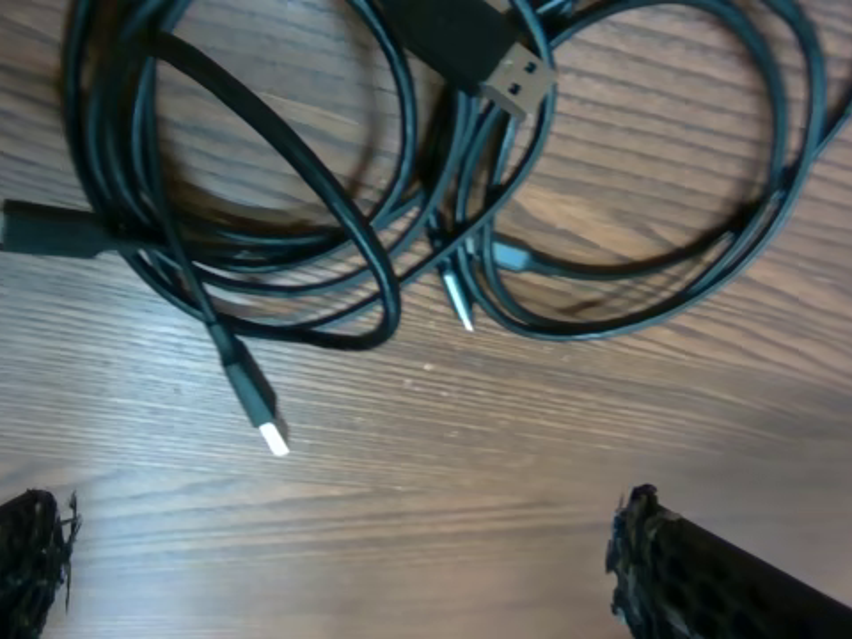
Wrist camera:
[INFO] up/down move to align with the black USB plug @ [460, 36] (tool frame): up: 7.3 cm
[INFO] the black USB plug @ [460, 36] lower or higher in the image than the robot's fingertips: higher
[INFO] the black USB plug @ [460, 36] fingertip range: 10.4 cm
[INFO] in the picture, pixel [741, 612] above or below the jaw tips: below
